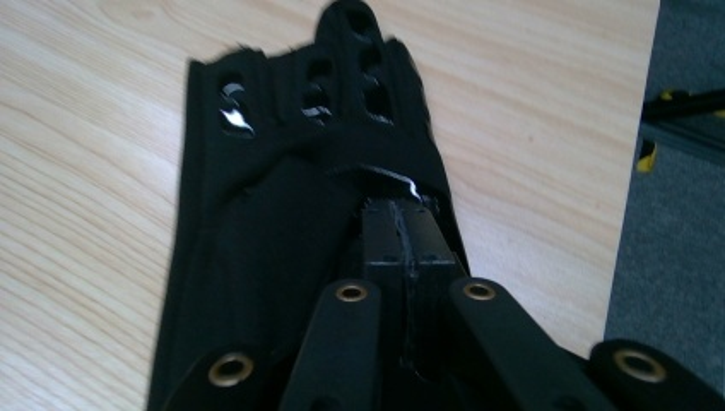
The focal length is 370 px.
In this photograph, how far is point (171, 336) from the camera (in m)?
0.100

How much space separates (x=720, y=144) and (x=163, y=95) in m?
1.598

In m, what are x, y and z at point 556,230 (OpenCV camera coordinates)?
(0.078, 0.010, 0.148)

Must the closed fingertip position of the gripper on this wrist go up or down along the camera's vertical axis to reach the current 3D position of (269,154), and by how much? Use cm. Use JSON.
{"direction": "up", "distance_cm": 2.4}

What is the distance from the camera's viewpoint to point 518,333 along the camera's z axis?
59 millimetres

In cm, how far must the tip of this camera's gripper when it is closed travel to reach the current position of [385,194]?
1.9

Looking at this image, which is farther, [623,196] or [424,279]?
[623,196]

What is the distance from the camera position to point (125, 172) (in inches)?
5.73

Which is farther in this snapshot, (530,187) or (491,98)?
(491,98)

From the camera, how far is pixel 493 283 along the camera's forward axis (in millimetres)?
72

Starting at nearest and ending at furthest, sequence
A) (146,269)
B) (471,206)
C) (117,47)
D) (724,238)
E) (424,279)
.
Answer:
(424,279), (146,269), (471,206), (117,47), (724,238)

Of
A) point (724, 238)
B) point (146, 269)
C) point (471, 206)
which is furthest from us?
point (724, 238)

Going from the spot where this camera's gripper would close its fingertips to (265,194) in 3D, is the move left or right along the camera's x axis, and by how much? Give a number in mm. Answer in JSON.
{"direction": "left", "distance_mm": 39}

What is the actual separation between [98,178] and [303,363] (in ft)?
0.443

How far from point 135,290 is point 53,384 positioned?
3.3 centimetres

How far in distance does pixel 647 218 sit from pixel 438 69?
1153 millimetres

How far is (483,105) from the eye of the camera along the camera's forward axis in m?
0.175

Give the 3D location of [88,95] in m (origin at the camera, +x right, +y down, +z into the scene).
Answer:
(-0.120, -0.048, 0.161)

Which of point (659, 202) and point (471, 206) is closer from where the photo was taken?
point (471, 206)

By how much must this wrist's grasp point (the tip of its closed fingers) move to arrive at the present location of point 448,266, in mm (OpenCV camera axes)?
(9, 6, -36)

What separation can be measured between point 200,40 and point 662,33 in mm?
1842

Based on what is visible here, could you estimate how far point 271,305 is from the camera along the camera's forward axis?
0.096 m

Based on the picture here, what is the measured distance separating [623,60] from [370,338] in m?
0.218

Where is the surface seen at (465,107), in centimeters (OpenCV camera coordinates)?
(4.9, -4.6, 17.4)

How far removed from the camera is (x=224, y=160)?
12.8 cm

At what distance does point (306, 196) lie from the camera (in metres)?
0.118

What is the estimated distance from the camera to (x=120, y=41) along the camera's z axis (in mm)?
177
